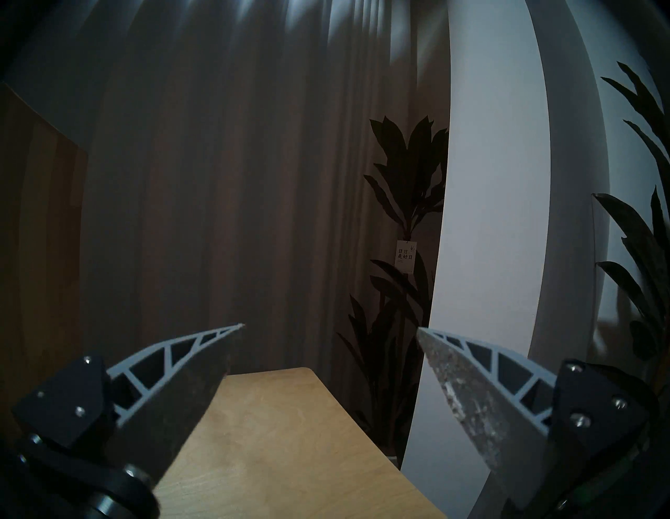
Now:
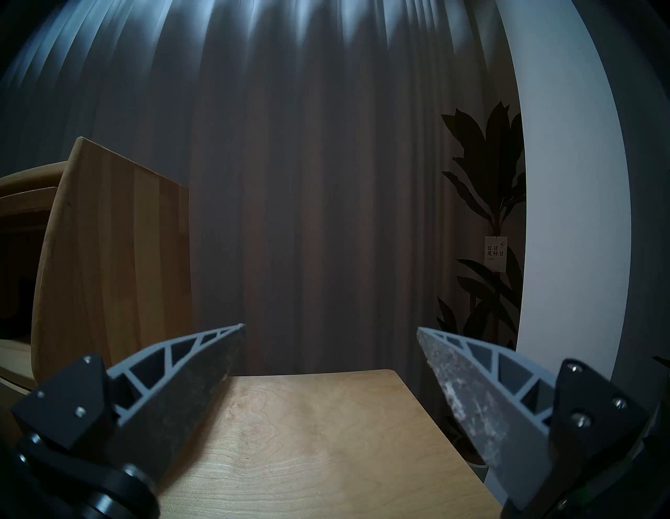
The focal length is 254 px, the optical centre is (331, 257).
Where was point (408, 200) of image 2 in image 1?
[329, 198]
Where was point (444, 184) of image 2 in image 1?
[363, 188]
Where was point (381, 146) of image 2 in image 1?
[308, 141]
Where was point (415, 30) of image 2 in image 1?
[357, 33]
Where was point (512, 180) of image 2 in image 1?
[426, 191]
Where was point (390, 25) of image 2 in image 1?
[334, 22]
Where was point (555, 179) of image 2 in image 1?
[473, 191]
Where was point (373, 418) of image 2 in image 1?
[291, 421]
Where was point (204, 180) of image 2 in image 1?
[107, 149]
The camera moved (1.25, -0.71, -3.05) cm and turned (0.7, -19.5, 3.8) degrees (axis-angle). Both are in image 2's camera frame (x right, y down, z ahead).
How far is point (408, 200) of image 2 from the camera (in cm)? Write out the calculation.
Same point in image 1: (329, 198)
Lens distortion: small
Corrected for the turn = (329, 198) rotated by (-0.7, 19.5, -3.8) degrees = (414, 195)
Shift in x = 414 - 408 = 6 px, too small to triangulate
Estimated depth ≈ 108.1 cm
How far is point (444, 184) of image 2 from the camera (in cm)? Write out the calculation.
Same point in image 1: (363, 188)
Lens distortion: small
Corrected for the turn = (363, 188) rotated by (-0.7, 19.5, -3.8) degrees = (453, 179)
Shift in x = 453 - 444 = 9 px, too small to triangulate
Estimated depth ≈ 112.3 cm
